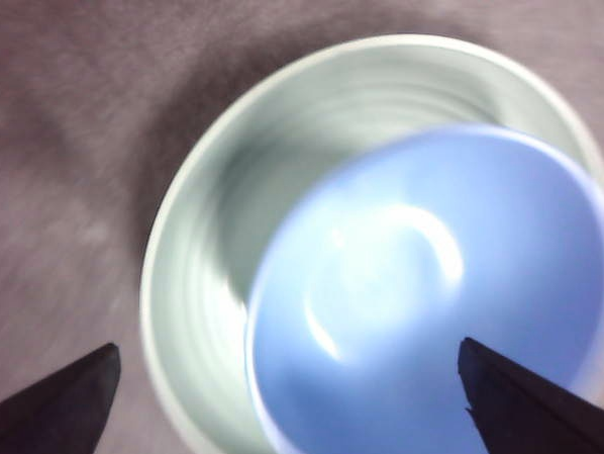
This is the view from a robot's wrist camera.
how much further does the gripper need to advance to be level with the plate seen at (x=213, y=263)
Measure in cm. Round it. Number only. 6
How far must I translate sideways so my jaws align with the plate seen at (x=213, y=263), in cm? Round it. 3 to the left
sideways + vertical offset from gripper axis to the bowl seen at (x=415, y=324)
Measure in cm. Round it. 6 to the right / 4 down
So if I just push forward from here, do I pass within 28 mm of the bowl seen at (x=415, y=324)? no
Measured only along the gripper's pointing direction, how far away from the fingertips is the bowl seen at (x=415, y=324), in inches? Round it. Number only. 3
